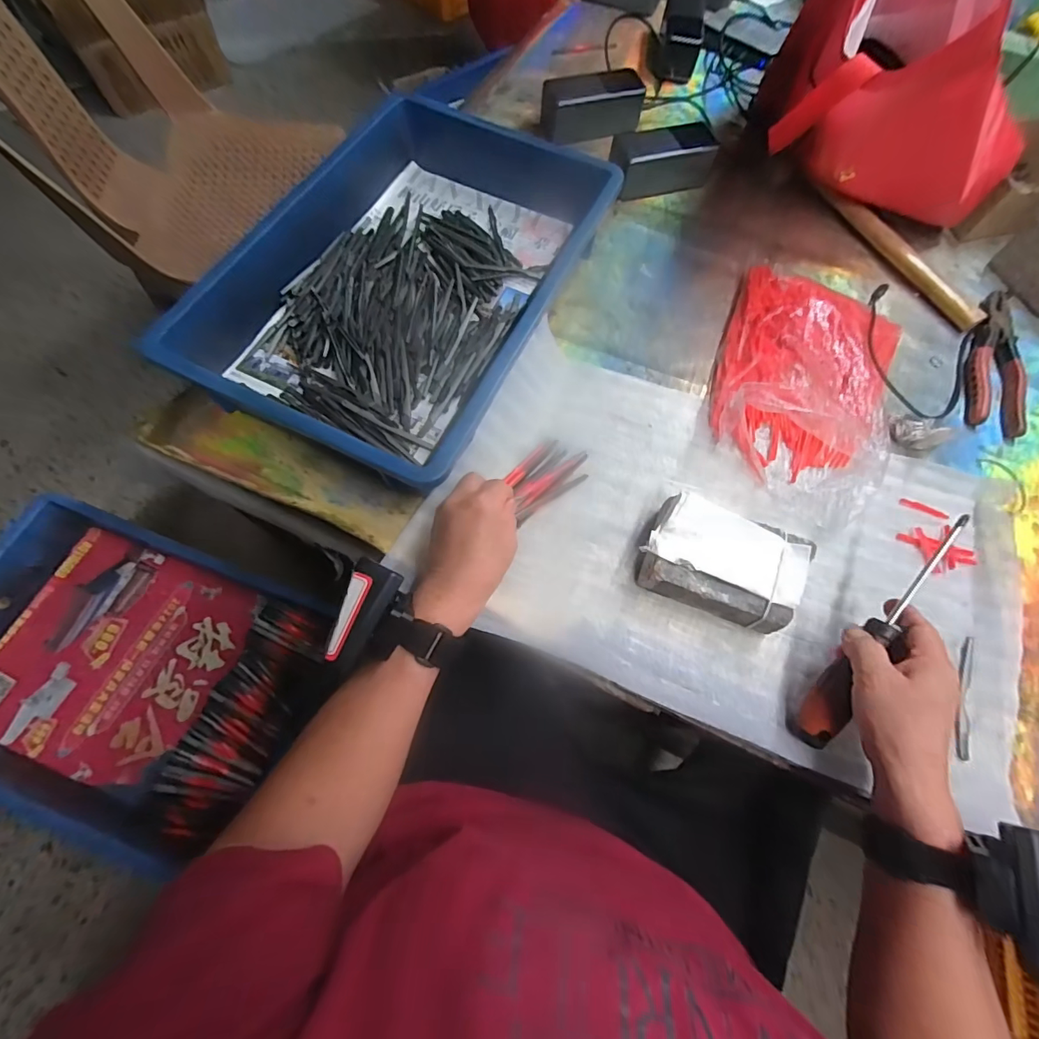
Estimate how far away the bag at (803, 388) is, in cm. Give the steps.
Edges: (824, 286), (762, 483)
Physical span parallel to the image plane ≈ 20.9 cm
Apparent span = √((824 − 762)² + (483 − 286)²) = 207 px
Focal length ≈ 480 px
Depth = focal length × physical span / apparent span = 480 × 20.9 / 207 = 48.5 cm
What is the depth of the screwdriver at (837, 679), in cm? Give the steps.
Edges: (963, 514), (822, 748)
Physical span parallel to the image plane ≈ 20.4 cm
Apparent span = √((963 − 822)² + (748 − 514)²) = 273 px
Depth = focal length × physical span / apparent span = 480 × 20.4 / 273 = 35.9 cm
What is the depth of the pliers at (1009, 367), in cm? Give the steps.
Edges: (1004, 293), (1004, 440)
Physical span parallel to the image plane ≈ 16.4 cm
Apparent span = 440 − 293 = 147 px
Depth = focal length × physical span / apparent span = 480 × 16.4 / 147 = 53.6 cm
